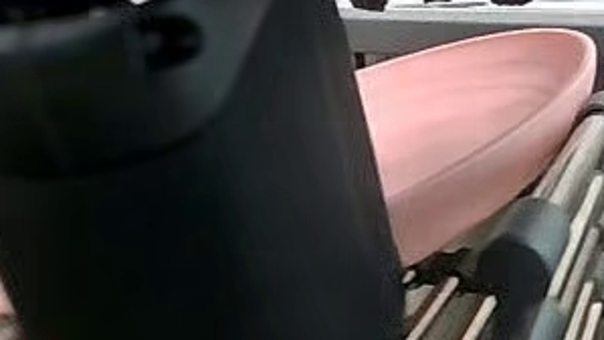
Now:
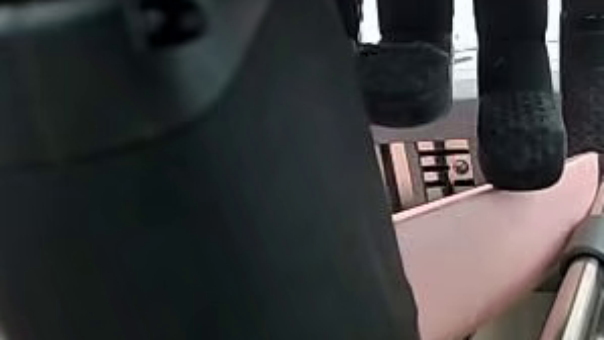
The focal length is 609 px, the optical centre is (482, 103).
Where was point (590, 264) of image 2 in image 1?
[600, 116]
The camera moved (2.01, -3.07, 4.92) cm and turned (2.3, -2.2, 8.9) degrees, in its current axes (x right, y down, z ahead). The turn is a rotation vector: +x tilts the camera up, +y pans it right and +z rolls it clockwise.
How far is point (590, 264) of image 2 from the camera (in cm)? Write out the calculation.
Match in image 1: (600, 116)
Lens distortion: small
Without the rotation = (600, 116) rotated by (-2.3, 2.2, -8.9) degrees = (627, 120)
Parallax in y = 120 - 264 = -144 px
Pixels from centre = 120 - 103 = 17 px
Depth = (focal length * move down - pixels from centre * move ahead) / parallax = (609 * (-3.07) - 17 * 4.92) / (-144) = (-1869.63 - 83.64) / (-144) = -1953.27 / (-144) = 13.6 cm
